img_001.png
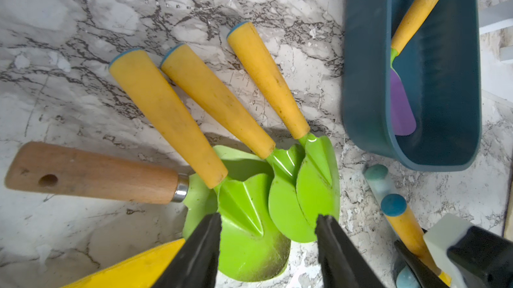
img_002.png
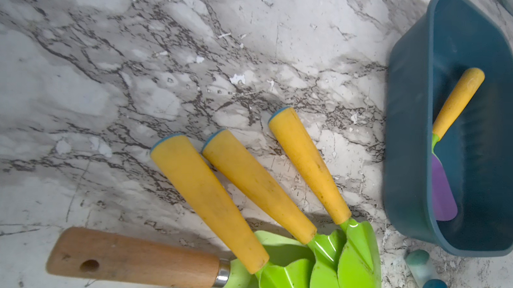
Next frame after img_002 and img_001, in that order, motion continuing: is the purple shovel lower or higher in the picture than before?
higher
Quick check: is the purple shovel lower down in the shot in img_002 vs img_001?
yes
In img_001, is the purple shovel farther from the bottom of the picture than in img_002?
yes
